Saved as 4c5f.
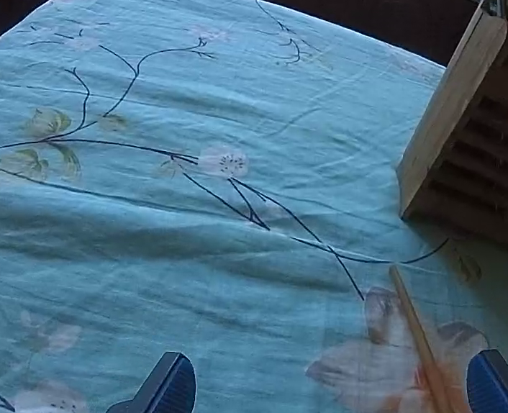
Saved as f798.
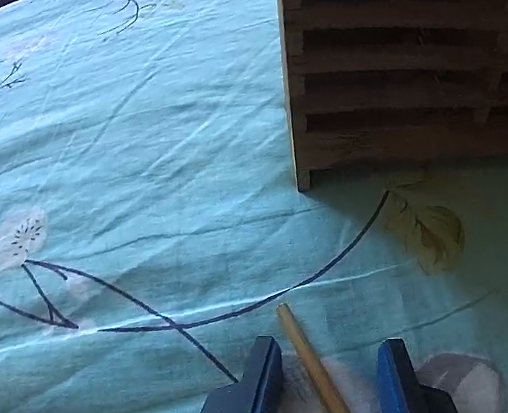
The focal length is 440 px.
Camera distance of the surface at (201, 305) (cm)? Close to 13.7 centimetres.
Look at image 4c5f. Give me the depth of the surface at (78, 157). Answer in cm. I'd say 23.4 centimetres.
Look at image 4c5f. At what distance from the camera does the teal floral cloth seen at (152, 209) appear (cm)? Somewhere near 22.0 centimetres.
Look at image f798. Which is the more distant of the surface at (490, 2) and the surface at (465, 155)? Probably the surface at (465, 155).
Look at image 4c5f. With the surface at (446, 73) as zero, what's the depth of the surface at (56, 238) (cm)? Just about -7.0 centimetres.
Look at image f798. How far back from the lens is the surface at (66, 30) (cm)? It's roughly 29.5 centimetres from the lens.
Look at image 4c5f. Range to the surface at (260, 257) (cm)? 21.4 centimetres, roughly.
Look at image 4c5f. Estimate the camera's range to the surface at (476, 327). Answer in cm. Depth: 21.5 centimetres.
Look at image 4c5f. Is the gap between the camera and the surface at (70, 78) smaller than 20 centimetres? Nope
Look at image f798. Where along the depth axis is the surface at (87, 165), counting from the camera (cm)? I'd estimate 18.8 centimetres.
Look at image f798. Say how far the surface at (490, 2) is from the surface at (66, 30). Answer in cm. Straight line: 29.2 centimetres.
